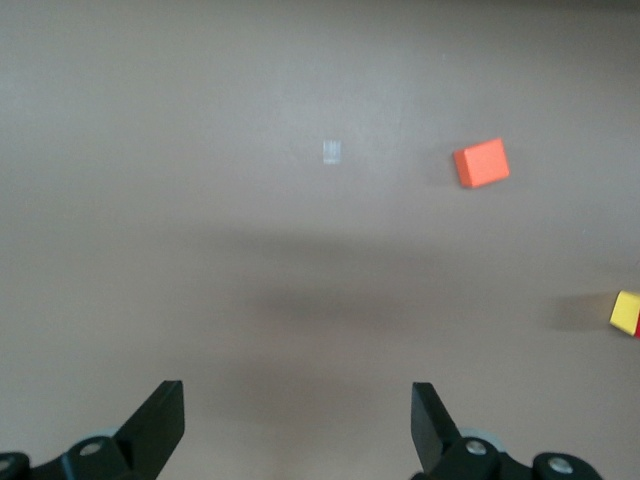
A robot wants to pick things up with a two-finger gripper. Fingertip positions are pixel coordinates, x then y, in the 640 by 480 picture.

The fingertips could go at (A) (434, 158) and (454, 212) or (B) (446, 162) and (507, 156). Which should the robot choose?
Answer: B

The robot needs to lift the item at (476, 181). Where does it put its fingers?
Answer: [[448, 178], [509, 150]]

